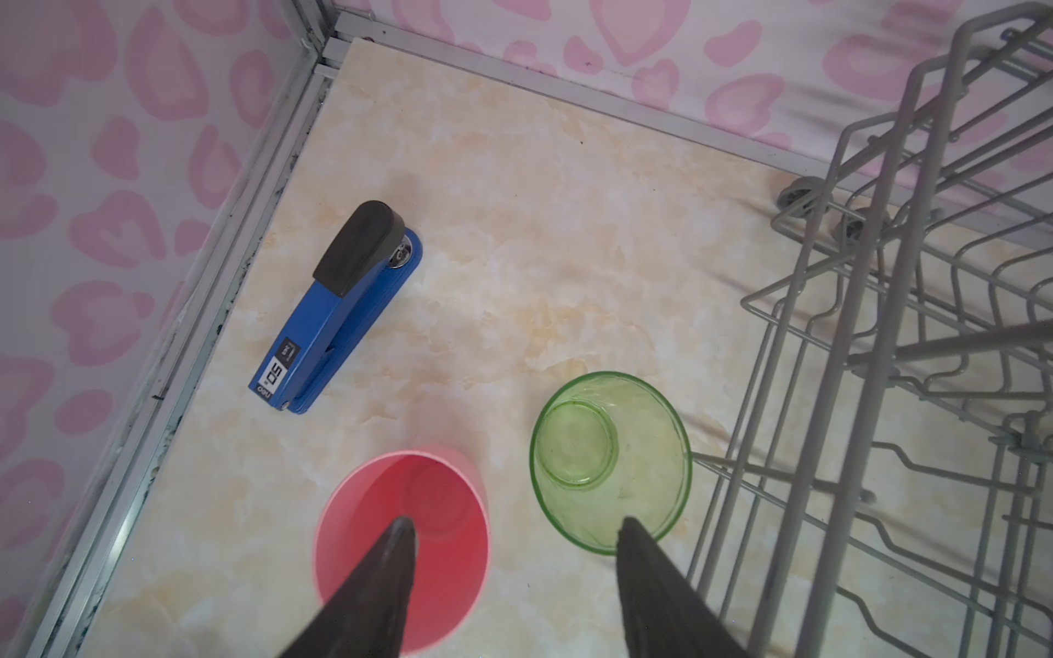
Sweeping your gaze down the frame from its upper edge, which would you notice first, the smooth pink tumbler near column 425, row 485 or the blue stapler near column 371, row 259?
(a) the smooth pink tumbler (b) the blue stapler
(b) the blue stapler
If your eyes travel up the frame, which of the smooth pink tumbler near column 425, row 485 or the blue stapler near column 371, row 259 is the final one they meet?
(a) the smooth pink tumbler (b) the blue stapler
(b) the blue stapler
